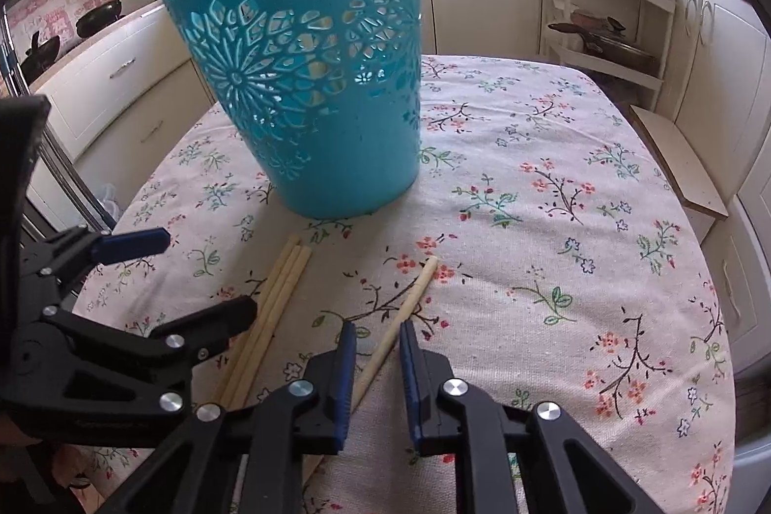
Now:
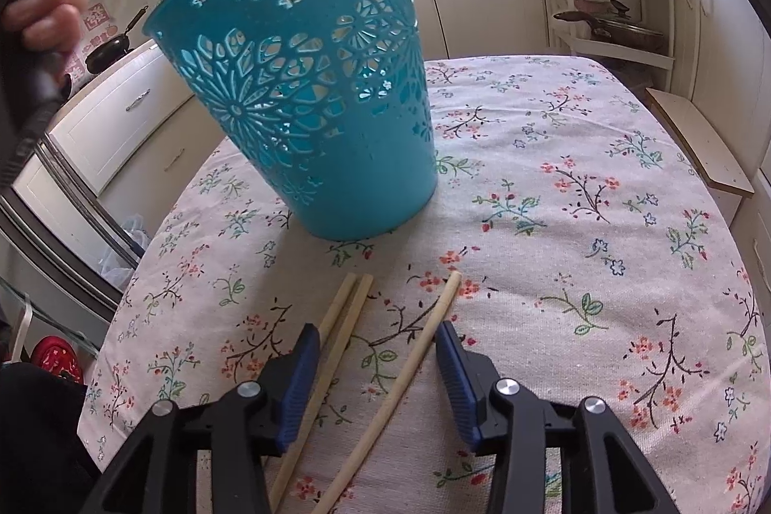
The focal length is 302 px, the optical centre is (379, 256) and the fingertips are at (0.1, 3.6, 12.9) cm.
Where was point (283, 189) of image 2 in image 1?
[270, 162]
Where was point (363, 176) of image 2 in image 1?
[351, 156]
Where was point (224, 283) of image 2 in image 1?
[199, 254]
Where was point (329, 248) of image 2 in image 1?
[308, 226]
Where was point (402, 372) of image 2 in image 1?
[376, 349]
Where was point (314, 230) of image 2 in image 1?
[294, 207]
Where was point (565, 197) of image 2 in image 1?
[542, 197]
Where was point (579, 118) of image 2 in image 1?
[562, 125]
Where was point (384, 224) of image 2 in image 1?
[363, 206]
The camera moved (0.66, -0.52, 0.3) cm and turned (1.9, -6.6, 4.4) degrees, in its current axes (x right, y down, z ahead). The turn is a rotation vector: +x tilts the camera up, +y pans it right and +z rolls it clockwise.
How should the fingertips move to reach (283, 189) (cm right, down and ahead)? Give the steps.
In image 1: (270, 162)
Lens distortion: too large to triangulate
Depth ≈ 15.0 cm
Right of the camera ≈ -5.0 cm
Down from the camera ≈ -3.5 cm
From the fingertips = (right, down, depth) - fingertips = (-5.0, -3.5, 15.0) - (0.1, 3.6, 12.9) = (-5.1, -7.1, 2.1) cm
If I closed now, would that point be between the fingertips? no
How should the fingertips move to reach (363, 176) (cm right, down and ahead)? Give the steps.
In image 1: (351, 156)
Lens distortion: too large to triangulate
Depth ≈ 13.8 cm
Right of the camera = (x - centre x) · depth / focal length = (363 - 379) · 13.8 / 302 = -0.7 cm
Down from the camera = (y - centre y) · depth / focal length = (176 - 256) · 13.8 / 302 = -3.7 cm
From the fingertips = (right, down, depth) - fingertips = (-0.7, -3.7, 13.8) - (0.1, 3.6, 12.9) = (-0.8, -7.3, 0.9) cm
If I closed now, would that point be between the fingertips? no
